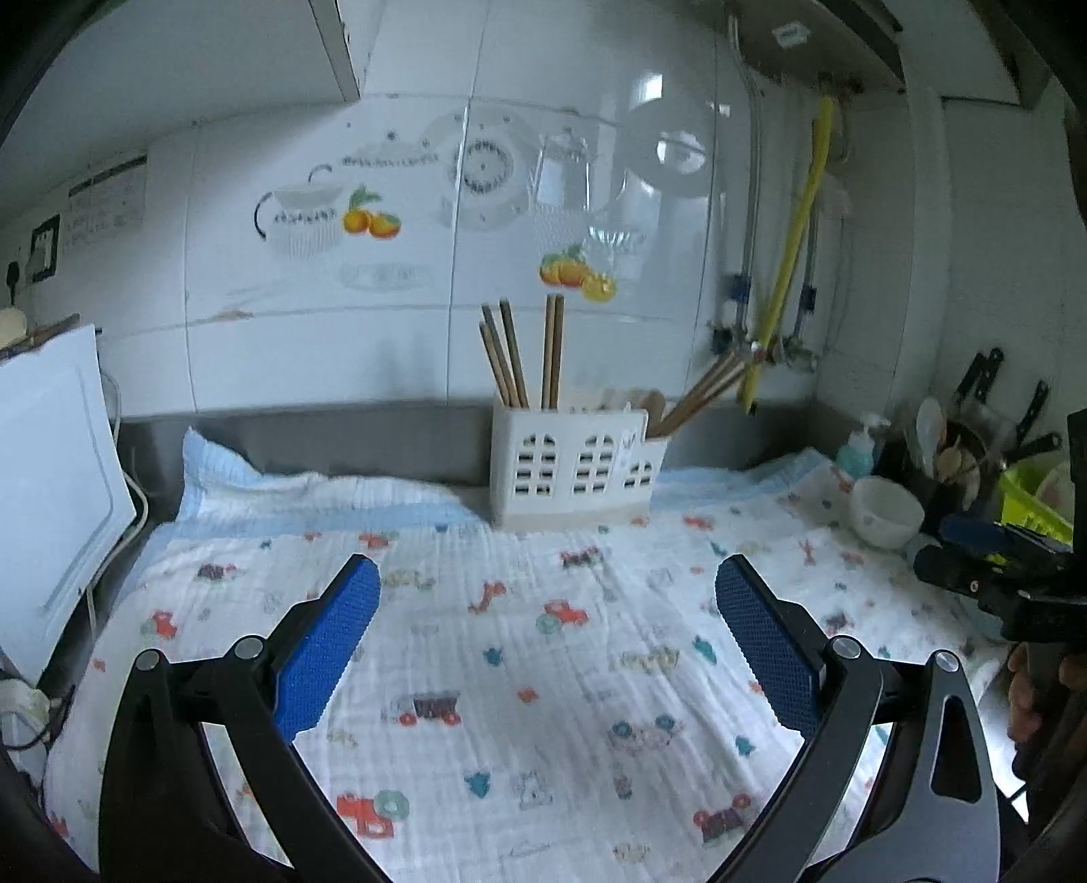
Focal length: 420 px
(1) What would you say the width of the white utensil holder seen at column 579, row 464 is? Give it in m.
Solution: 0.195 m
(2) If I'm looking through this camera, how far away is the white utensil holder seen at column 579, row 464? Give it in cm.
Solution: 42.4 cm
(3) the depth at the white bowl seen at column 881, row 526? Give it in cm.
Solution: 40.8 cm
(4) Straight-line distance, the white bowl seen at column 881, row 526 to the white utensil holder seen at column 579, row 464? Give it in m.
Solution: 0.412 m
